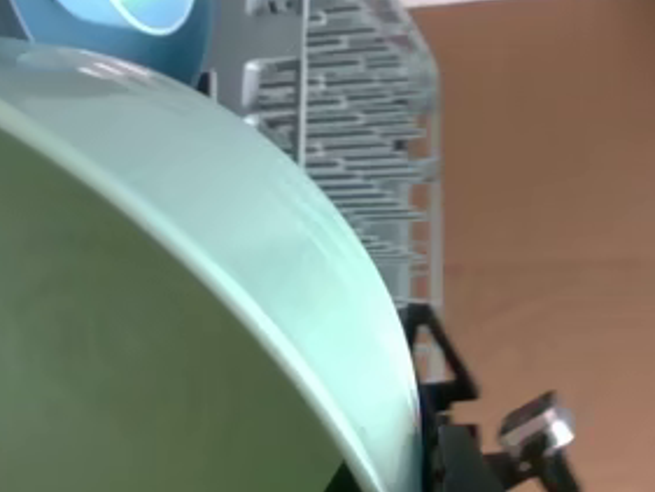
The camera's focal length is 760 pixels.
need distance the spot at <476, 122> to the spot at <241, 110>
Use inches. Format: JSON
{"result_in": 25.5}

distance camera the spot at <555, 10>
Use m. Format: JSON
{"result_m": 1.094}

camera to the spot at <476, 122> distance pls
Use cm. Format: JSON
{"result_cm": 111.1}

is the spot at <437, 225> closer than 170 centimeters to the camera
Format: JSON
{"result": true}

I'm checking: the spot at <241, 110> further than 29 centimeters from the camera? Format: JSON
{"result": true}

